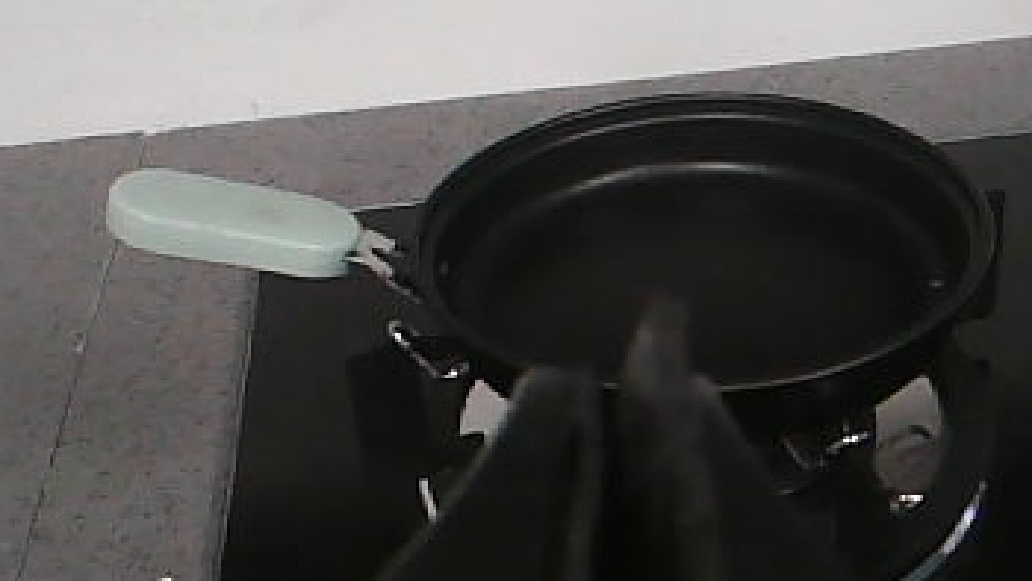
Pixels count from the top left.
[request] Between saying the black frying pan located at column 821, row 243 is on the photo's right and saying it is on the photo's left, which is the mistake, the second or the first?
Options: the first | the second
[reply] the second
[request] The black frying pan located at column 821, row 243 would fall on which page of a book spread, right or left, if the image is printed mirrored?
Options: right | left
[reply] left
